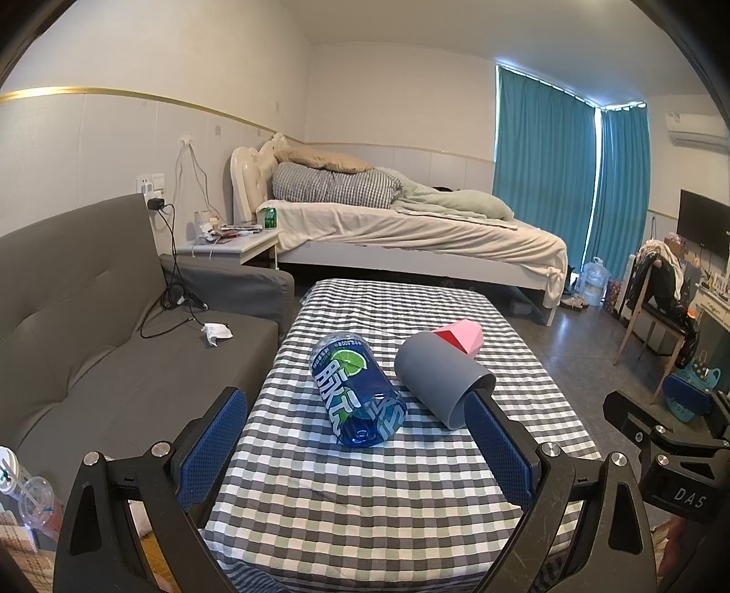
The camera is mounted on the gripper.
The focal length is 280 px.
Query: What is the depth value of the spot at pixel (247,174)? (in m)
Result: 1.453 meters
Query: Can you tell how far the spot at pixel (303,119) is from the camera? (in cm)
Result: 247.7 centimeters
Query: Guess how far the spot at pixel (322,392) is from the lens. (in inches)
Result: 9.8 inches
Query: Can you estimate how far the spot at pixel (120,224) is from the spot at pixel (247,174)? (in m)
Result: 0.977 meters
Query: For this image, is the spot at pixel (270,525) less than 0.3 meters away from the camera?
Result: Yes
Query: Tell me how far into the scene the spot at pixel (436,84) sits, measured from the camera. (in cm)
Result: 223.4 centimeters
